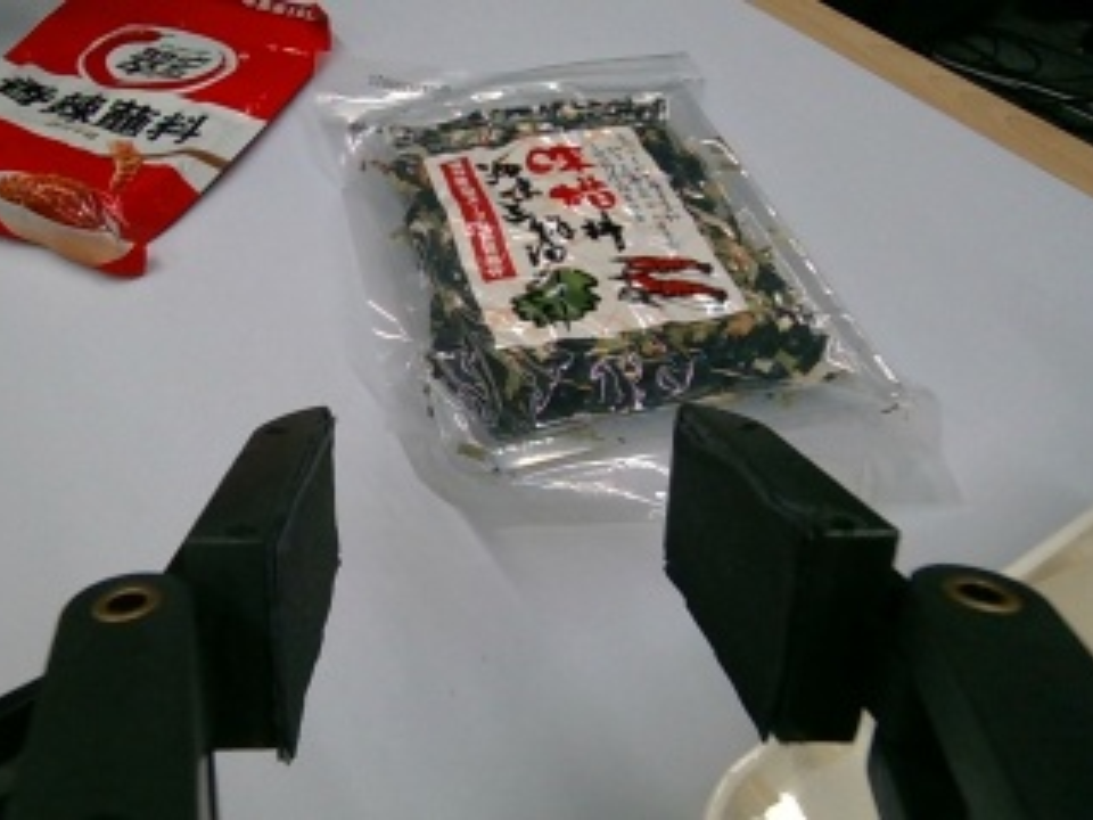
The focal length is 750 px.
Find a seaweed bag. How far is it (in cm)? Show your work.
Location: (592, 281)
Opposite edges: (371, 317), (786, 235)
Span in the image = sqrt((786 - 371)^2 + (317 - 235)^2) = 423 px
Physical span: about 17.3 cm
Distance = focal length * physical span / span in the image = 750 * 17.3 / 423 = 30.7 cm
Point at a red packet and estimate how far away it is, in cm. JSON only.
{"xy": [70, 155], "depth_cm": 33.0}
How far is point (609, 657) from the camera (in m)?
0.216
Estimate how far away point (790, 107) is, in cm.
37.5
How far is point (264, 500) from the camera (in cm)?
7.7
